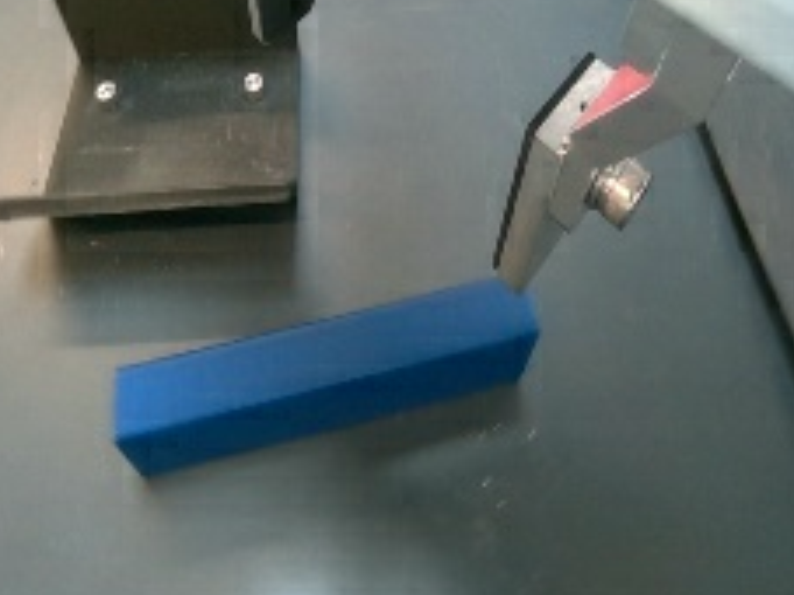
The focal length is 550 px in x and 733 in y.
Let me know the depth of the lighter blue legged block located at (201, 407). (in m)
0.18 m or so.

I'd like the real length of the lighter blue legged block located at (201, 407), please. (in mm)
148 mm, roughly.

